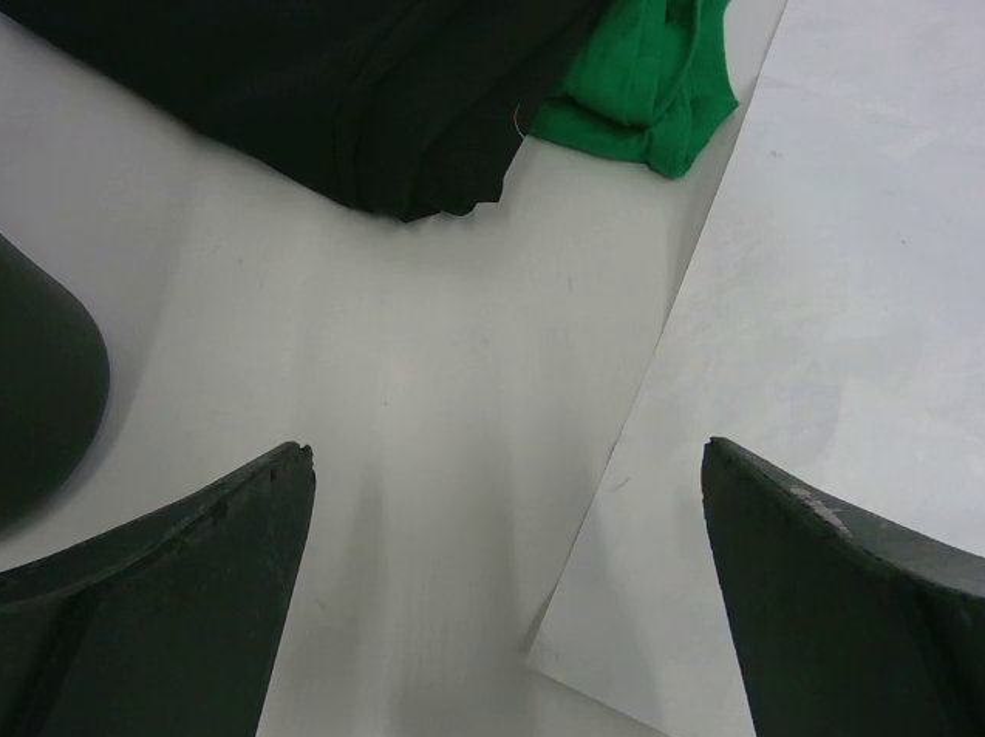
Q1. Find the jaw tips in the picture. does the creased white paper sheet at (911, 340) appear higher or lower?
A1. In the picture, the creased white paper sheet at (911, 340) appears higher than the jaw tips.

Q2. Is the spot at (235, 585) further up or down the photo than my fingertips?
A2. The spot at (235, 585) is further down in the photo.

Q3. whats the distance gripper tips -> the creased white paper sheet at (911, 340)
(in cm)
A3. 15.9 cm in a straight line.

